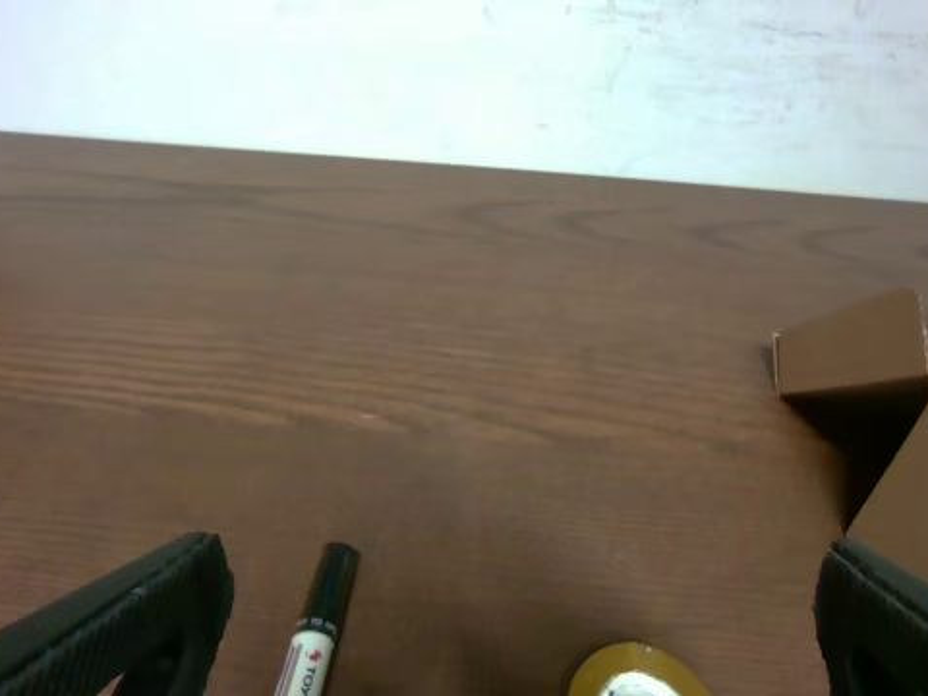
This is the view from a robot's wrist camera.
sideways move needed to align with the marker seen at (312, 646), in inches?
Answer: Maybe 2.9 inches to the left.
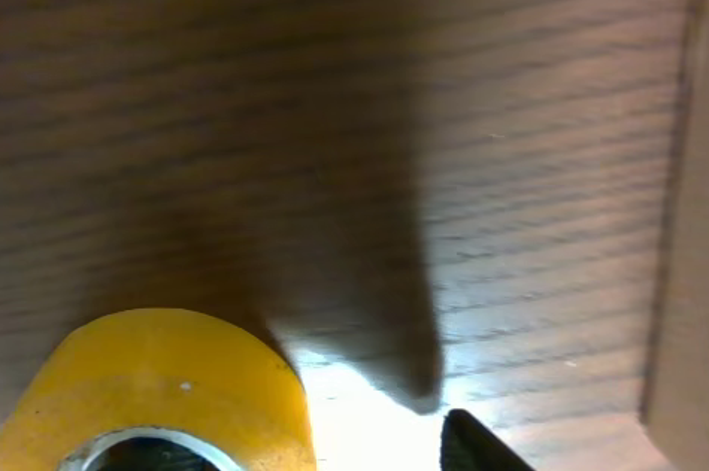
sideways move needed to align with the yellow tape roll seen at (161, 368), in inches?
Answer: Maybe 0.9 inches to the left.
